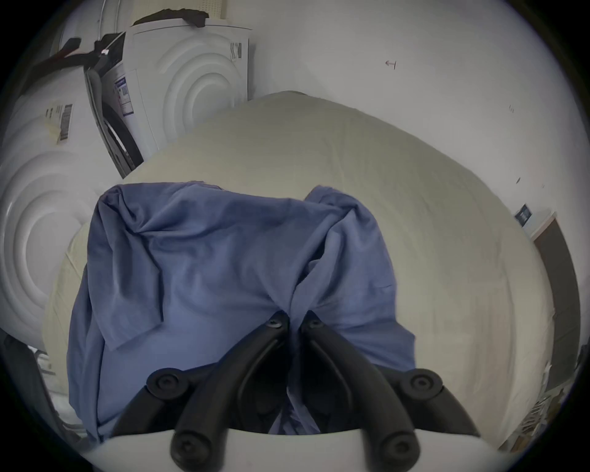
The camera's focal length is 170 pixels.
Seen from the camera, of pixel (244, 137) and pixel (215, 246) the further one is pixel (244, 137).
The distance between the lens and pixel (381, 291) is 14.4 centimetres.
Given pixel (416, 261) and pixel (415, 135), the farther one from the lens is pixel (415, 135).
Pixel (275, 338) lies at a distance from pixel (381, 291) of about 11.3 centimetres.
Measured from the camera, pixel (275, 338) is 7.6 centimetres away.
